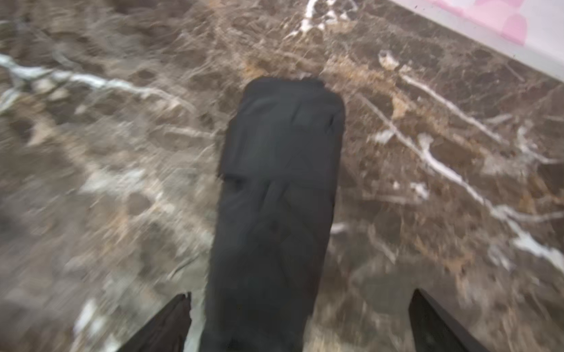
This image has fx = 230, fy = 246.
Comparing pixel 168,20 and pixel 150,185, the smaller distance from the camera belongs to pixel 150,185.
Of pixel 110,43 and pixel 165,273, the one sitting further away is pixel 110,43.
The camera is separated from pixel 94,80 by 169 mm.
